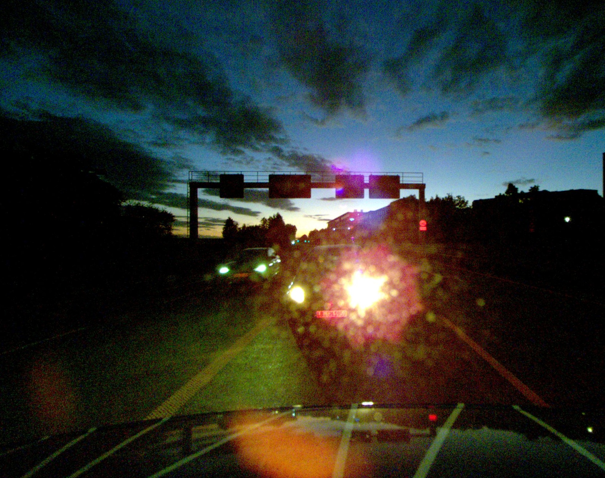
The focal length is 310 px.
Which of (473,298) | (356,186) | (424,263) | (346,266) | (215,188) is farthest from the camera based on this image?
(215,188)

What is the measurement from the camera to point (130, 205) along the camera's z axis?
88.0ft

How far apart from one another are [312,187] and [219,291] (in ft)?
62.7

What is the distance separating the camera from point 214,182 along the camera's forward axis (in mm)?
30782

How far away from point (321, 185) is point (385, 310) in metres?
23.3

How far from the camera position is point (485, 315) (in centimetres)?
610

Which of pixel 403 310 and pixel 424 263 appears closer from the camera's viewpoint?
pixel 403 310

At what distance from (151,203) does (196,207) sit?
3706 mm

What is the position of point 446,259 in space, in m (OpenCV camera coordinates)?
(9.71, 1.37, 20.06)

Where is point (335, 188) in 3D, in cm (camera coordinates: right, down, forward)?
(315, -476, 2991)

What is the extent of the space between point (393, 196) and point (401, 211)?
48.0 m

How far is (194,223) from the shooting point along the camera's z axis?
101ft

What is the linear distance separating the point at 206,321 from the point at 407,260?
17648 millimetres

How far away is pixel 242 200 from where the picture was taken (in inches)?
1241

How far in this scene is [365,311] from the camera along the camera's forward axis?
4.90 meters

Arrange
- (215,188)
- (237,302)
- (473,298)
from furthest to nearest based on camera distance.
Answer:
1. (215,188)
2. (237,302)
3. (473,298)

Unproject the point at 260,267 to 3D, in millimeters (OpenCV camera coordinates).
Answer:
(-1567, 1112, 12531)

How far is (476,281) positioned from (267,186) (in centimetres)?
2249

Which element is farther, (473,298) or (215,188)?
(215,188)

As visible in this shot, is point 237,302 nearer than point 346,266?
No

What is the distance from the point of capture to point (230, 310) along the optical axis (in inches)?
342

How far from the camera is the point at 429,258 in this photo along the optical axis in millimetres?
23491

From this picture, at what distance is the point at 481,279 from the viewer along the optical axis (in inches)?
436
